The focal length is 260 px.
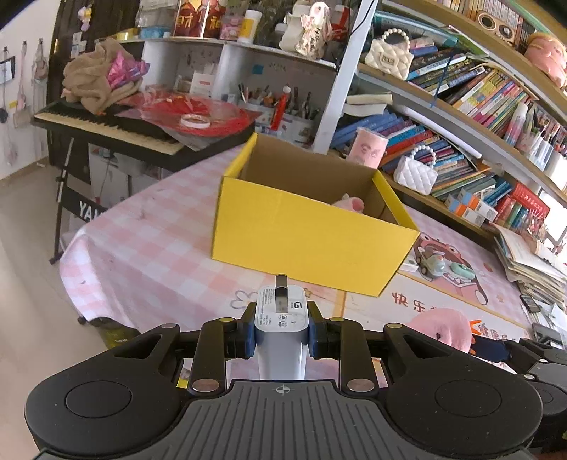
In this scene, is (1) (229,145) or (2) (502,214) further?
(2) (502,214)

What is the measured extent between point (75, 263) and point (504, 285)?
0.961 metres

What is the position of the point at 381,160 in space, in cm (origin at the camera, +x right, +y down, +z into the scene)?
(30.3, -26.0, 75.7)

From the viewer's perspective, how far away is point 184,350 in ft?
0.289

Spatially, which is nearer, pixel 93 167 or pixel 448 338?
pixel 448 338

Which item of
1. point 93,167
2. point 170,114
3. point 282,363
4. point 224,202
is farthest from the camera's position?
point 93,167

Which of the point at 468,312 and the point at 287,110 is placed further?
the point at 287,110

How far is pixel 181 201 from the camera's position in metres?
0.420

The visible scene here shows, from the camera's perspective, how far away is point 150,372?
61 millimetres

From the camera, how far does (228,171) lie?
0.908 ft

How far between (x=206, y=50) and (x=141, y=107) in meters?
0.526

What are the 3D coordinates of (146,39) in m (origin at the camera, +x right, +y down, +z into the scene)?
(-0.564, -0.839, 0.726)

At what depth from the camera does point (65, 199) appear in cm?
93.2

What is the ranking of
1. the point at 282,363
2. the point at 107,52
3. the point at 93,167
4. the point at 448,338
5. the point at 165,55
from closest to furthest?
the point at 282,363
the point at 448,338
the point at 107,52
the point at 165,55
the point at 93,167

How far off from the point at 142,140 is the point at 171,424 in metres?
0.695

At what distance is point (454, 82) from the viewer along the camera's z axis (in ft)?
1.840

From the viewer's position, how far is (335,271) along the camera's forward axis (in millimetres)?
334

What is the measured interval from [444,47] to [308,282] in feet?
2.588

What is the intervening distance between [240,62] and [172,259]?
87.1 centimetres

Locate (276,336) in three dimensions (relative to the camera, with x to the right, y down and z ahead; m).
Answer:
(-0.003, 0.039, 0.107)

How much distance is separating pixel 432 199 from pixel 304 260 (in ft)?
2.036

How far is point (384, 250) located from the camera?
311mm

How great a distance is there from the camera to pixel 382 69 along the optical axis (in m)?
0.565
